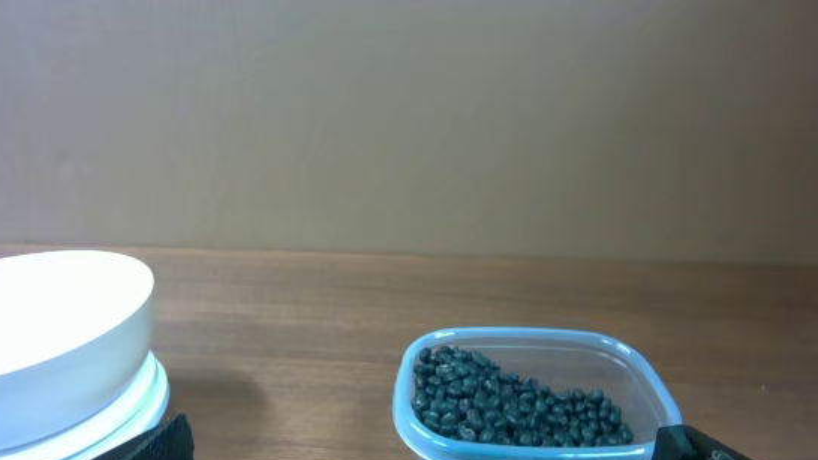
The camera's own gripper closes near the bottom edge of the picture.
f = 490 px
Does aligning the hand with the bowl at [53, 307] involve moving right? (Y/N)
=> N
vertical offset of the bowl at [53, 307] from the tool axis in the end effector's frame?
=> down by 4.2 inches
